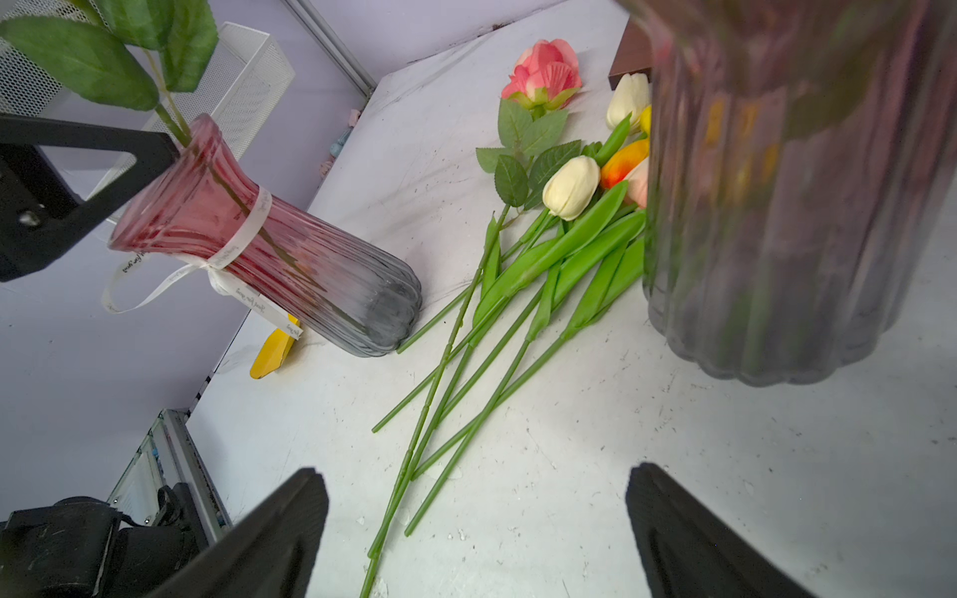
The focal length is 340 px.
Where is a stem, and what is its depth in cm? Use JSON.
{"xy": [493, 399], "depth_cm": 25.6}
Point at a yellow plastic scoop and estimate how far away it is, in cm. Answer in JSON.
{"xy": [274, 352], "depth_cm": 45.5}
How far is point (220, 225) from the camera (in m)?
0.217
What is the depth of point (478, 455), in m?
0.252
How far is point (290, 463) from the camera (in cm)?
36.4
